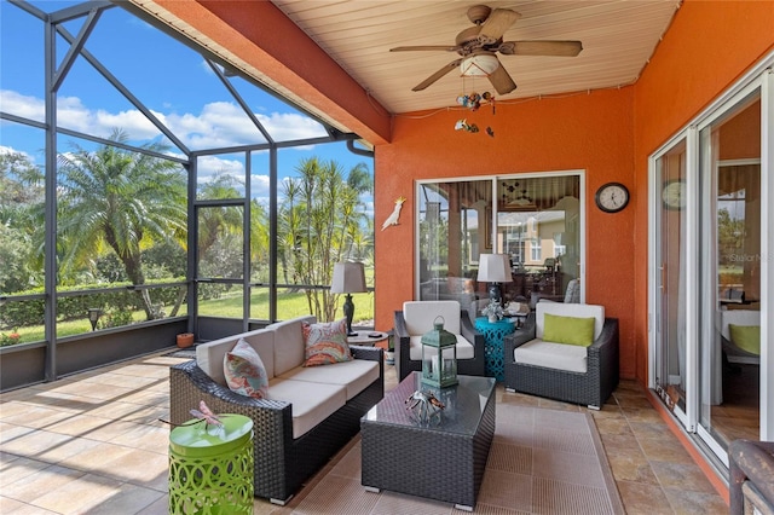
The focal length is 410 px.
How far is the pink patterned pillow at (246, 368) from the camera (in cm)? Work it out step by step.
Endpoints: (239, 338), (261, 398)
Physical size ~ 38.8 cm
Apparent size = sqrt((261 - 239)**2 + (398 - 338)**2) = 64 px
Distance = focal length * physical size / apparent size = 410 * 38.8 / 64 = 248.6 cm
